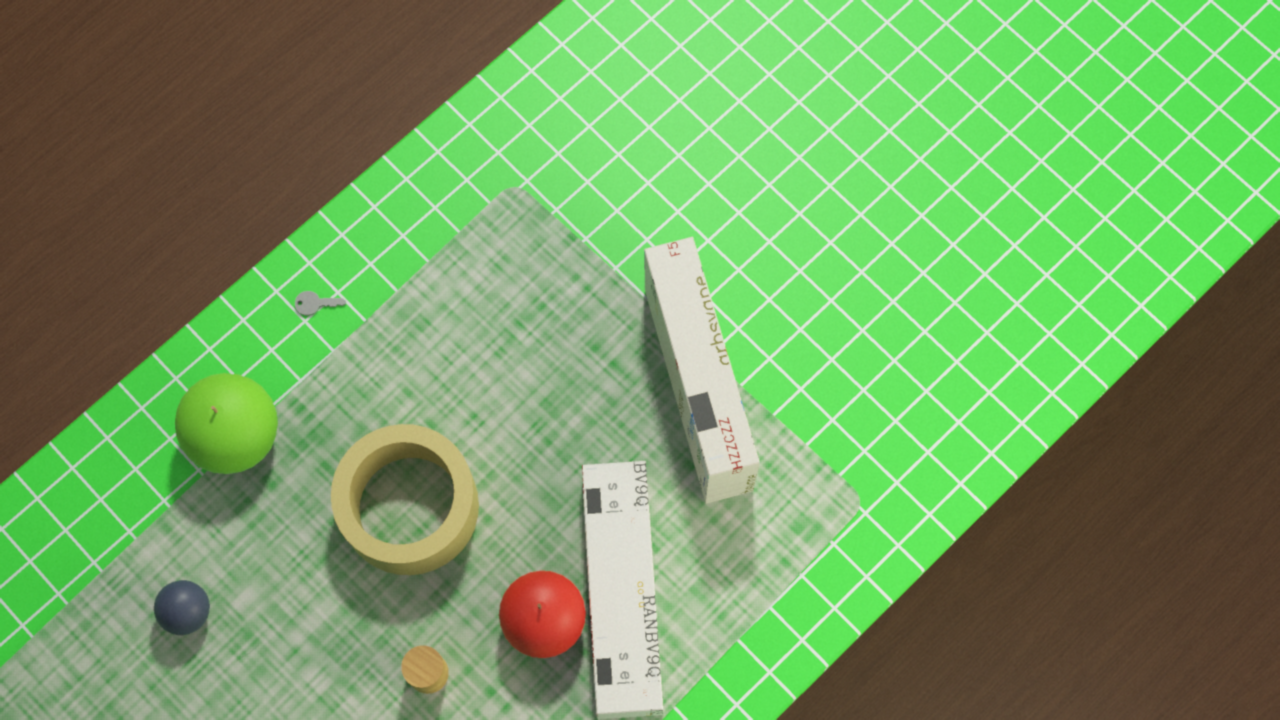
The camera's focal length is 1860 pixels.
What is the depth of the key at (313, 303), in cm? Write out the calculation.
True size ≈ 3.9 cm
Edges: (295, 303), (345, 303)
Size in the image = 345 - 295 = 50 px
Depth = focal length * true size / size in the image = 1860 * 3.9 / 50 = 145.1 cm
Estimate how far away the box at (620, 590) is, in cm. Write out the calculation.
True size ≈ 4.6 cm
Edges: (589, 592), (653, 588)
Size in the image = sqrt((653 - 589)^2 + (592 - 588)^2) = 64 px
Depth = focal length * true size / size in the image = 1860 * 4.6 / 64 = 133.7 cm
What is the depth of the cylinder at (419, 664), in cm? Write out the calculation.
True size ≈ 3.5 cm
Edges: (407, 652), (442, 686)
Size in the image = sqrt((442 - 407)^2 + (686 - 652)^2) = 49 px
Depth = focal length * true size / size in the image = 1860 * 3.5 / 49 = 132.9 cm
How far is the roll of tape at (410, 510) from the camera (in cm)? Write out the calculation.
True size ≈ 11.0 cm
Edges: (371, 432), (438, 567)
Size in the image = sqrt((438 - 371)^2 + (567 - 432)^2) = 151 px
Depth = focal length * true size / size in the image = 1860 * 11.0 / 151 = 135.5 cm
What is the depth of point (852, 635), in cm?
136.2
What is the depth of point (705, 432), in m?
1.312
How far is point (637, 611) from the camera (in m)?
1.330
